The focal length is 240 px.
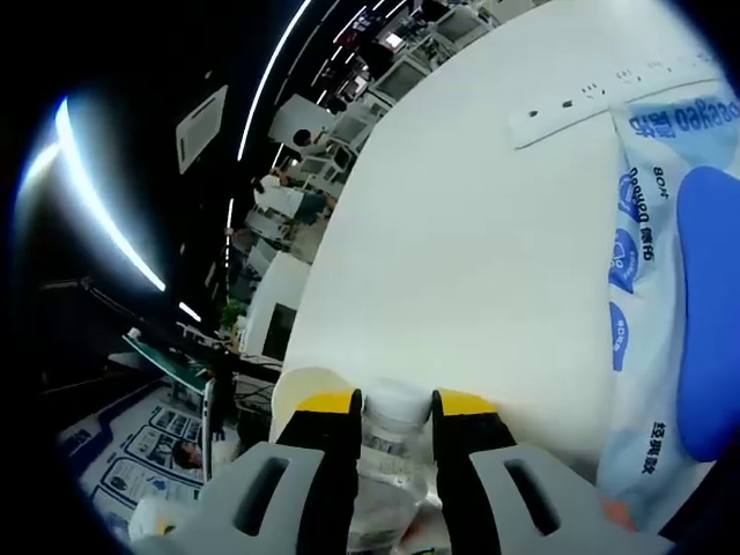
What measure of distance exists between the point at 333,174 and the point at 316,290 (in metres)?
3.402

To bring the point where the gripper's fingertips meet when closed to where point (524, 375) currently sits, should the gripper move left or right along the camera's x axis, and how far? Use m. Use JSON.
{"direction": "right", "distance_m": 0.052}

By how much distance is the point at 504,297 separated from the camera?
12.8 cm

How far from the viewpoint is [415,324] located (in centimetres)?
18.1

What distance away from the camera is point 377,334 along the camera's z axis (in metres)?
0.216

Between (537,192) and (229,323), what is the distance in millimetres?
3422

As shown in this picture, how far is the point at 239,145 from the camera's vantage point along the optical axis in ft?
11.792

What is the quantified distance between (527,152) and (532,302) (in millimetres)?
118

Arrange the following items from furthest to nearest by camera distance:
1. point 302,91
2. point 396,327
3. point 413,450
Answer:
point 302,91 → point 396,327 → point 413,450

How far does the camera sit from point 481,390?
0.116 meters

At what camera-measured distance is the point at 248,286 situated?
4146 millimetres

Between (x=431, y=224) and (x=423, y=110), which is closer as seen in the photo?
(x=431, y=224)

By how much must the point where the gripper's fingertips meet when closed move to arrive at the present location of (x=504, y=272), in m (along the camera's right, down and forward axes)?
(0.054, -0.061, 0.007)

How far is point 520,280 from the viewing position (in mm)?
123

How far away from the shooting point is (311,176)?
340.6 centimetres

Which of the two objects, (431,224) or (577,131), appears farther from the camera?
(431,224)

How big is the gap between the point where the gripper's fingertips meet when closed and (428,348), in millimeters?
36

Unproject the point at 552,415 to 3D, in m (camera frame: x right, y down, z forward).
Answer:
(0.070, 0.060, 0.080)

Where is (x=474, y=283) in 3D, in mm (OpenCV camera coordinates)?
(51, 2, 151)

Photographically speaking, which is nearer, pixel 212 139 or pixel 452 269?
pixel 452 269

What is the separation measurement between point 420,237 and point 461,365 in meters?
0.127

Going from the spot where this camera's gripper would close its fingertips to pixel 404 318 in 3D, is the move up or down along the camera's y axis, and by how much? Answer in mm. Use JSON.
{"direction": "up", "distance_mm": 26}

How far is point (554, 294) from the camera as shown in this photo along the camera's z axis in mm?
104

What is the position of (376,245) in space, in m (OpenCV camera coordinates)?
(-0.022, -0.043, 0.293)

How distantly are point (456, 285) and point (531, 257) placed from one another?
0.185ft

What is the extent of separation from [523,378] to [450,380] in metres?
0.047

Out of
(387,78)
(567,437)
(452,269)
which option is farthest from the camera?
(387,78)
